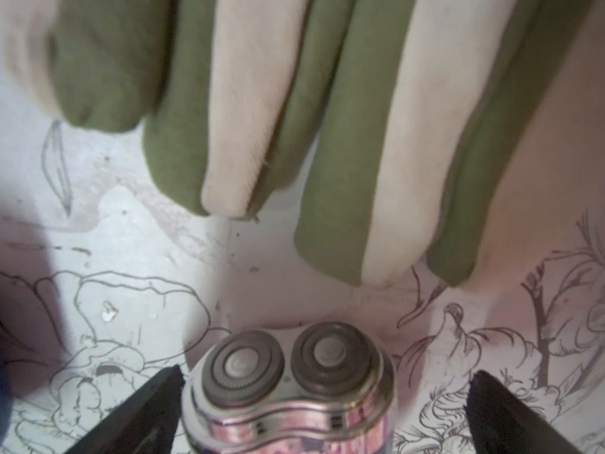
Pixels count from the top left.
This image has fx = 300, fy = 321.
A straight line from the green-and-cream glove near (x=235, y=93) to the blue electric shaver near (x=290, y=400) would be 63 mm long.
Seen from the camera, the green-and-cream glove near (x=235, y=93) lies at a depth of 56 mm.
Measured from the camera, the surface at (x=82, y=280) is 92 mm away.
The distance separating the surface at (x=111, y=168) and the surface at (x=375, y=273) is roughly 69 mm.
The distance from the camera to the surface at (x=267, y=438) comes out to 70 mm.
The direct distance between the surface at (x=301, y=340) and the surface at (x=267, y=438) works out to 21 mm.
